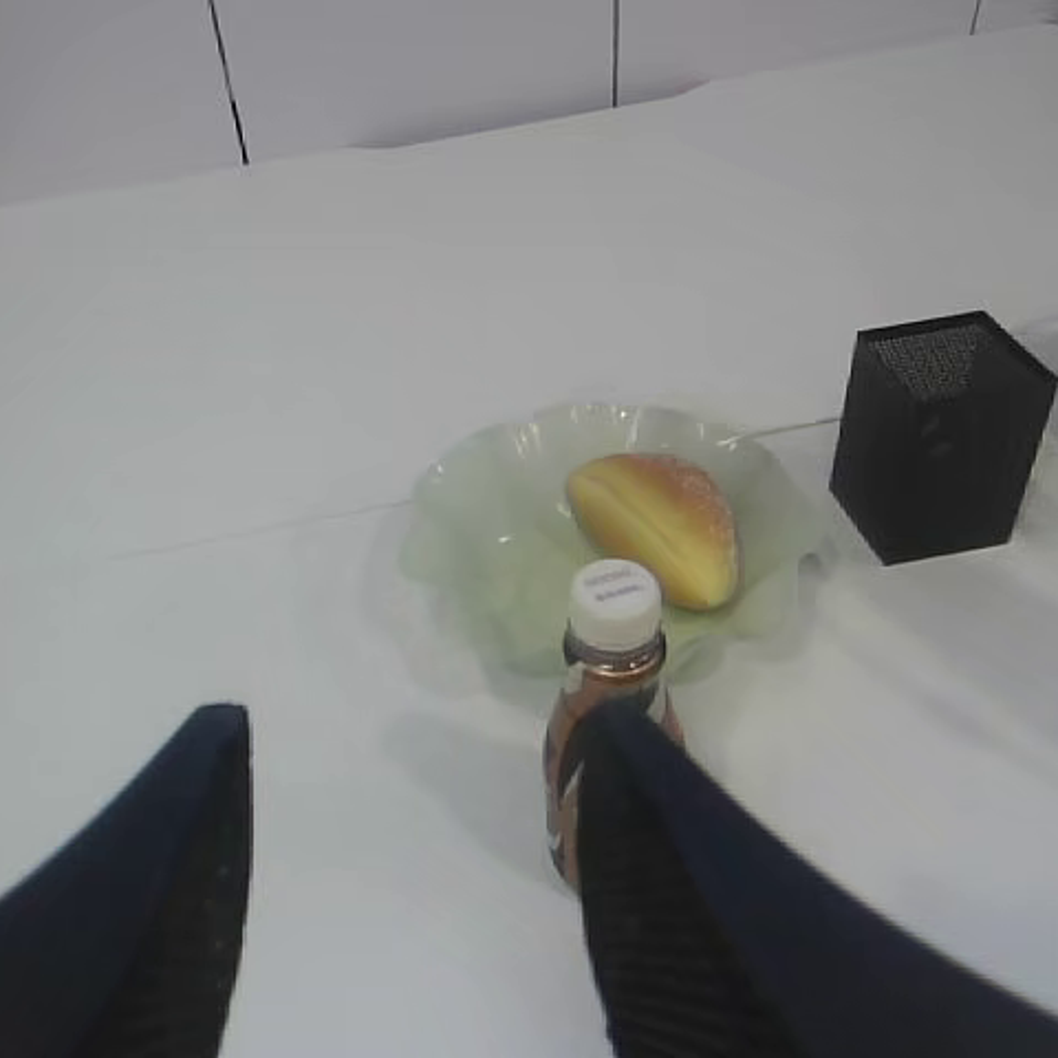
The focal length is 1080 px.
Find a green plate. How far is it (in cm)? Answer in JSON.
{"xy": [497, 541], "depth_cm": 62.9}
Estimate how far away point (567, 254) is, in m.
0.91
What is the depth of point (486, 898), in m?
0.47
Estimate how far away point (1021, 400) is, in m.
0.53
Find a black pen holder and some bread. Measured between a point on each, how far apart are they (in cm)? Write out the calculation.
Black pen holder: pixel (948, 402), depth ≈ 52.3 cm
Bread: pixel (653, 512), depth ≈ 56.7 cm
Difference across the image ≈ 14.1 cm
Depth difference = 56.7 - 52.3 = 4.4 cm
Distance = √(difference across the image² + depth difference²) = √(14.1² + 4.4²) = 14.8 cm
